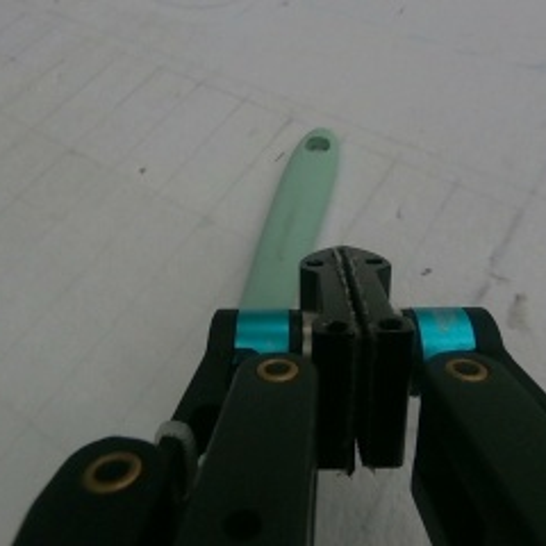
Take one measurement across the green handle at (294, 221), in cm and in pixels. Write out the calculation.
Actual size ≈ 1.6 cm
Edges: (269, 213), (318, 229)
Size in the image = √((318 - 269)² + (229 - 213)²) = 52 px
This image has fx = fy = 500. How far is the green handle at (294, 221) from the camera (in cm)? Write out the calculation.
Distance from the camera = focal length · actual size / size in the image = 500 · 1.6 / 52 = 15.4 cm
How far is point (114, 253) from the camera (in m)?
0.144
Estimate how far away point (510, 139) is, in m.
0.156
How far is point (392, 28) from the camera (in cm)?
18.9
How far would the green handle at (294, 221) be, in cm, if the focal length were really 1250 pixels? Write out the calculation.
Distance from the camera = focal length · actual size / size in the image = 1250 · 1.6 / 52 = 38.5 cm
